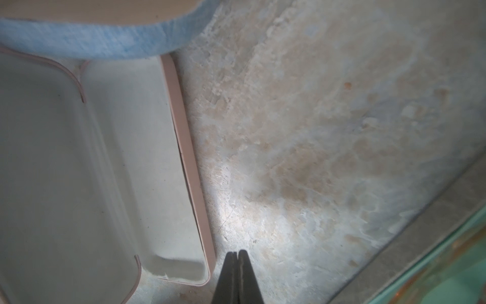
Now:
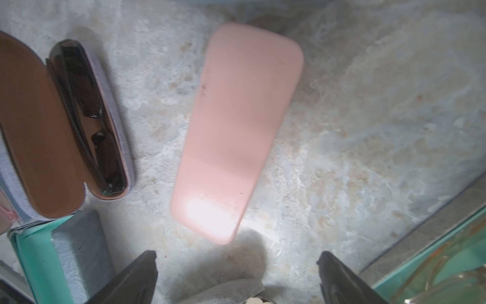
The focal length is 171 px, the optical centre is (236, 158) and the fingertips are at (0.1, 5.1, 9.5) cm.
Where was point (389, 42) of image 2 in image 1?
[293, 17]
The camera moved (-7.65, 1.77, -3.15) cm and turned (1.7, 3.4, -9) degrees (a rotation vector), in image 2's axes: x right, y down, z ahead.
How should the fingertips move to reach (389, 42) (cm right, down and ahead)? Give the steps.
In image 1: (293, 17)
Lens distortion: small
Corrected for the turn = (293, 17) rotated by (-1.7, -3.4, 9) degrees = (301, 37)
Parallax in x = 301 − 389 = -88 px
Pixels from centre = 301 − 236 = 65 px
Depth = (focal length × move right − pixels from centre × move ahead) ÷ parallax = (171 × (-7.65) − 65 × (-3.15)) ÷ (-88) = (-1308.15 − (-204.75)) ÷ (-88) = -1103.4 ÷ (-88) = 12.5 cm
Right of the camera ≈ 11.3 cm
Down from the camera ≈ -7.9 cm
Offset = (right, down, depth) − fingertips = (11.3, -7.9, 12.5) − (0.1, 5.1, 9.5) = (11.2, -13.0, 3.0) cm
If I closed now, would that point be between the fingertips? no
